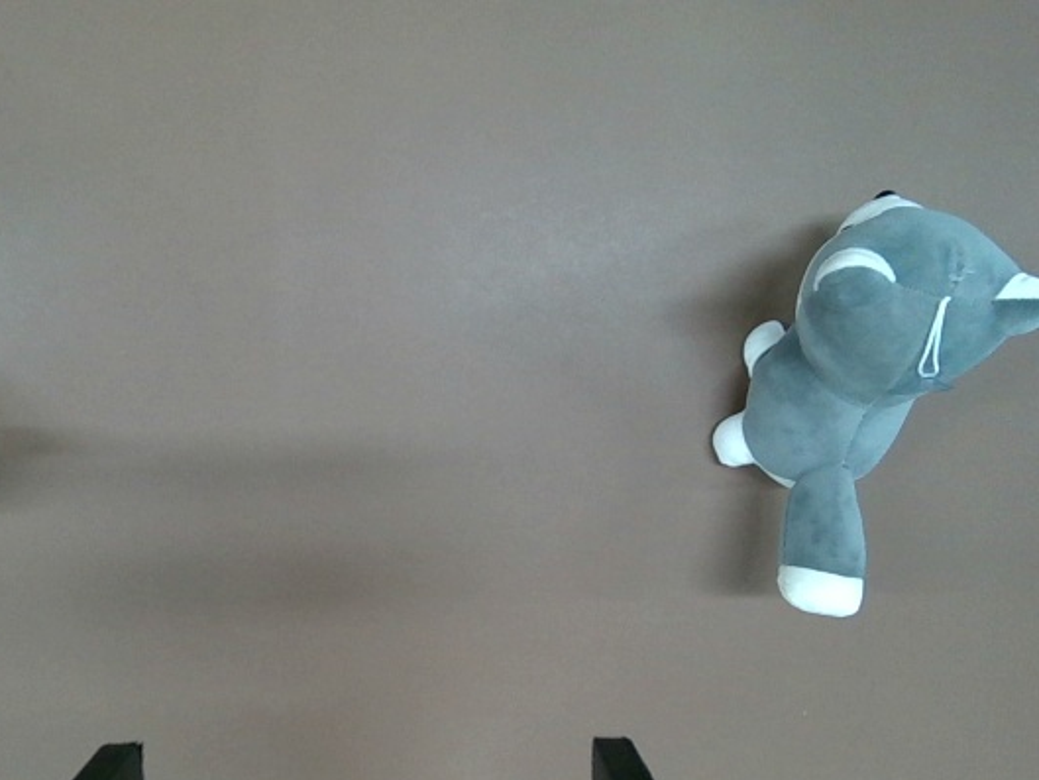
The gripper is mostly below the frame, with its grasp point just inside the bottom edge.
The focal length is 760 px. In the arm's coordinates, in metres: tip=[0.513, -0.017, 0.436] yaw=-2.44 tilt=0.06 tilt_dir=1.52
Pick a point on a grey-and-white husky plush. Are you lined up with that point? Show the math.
Grey-and-white husky plush: at (867, 376)
Where the gripper would land: (423, 459)
Error right in the picture ≈ 0.275 m
Error up in the picture ≈ 0.068 m
Picture right, in the arm's axes = (cos(yaw), sin(yaw)) = (cos(-2.44), sin(-2.44)) = (-0.764, -0.645)
Picture up, in the arm's axes = (-sin(yaw), cos(yaw)) = (0.645, -0.764)
Move = error right × picture right + error up × picture up = 0.275 × (-0.764, -0.645) + 0.068 × (0.645, -0.764) = (-0.166, -0.229) m
New position = tip + move = (0.513, -0.017) + (-0.166, -0.229) = (0.347, -0.246) m
Distance to move = √((-0.166)² + (-0.229)²) = 0.283 m
Lined up (within 0.02 m)? 0.283 ≥ 0.02, so no
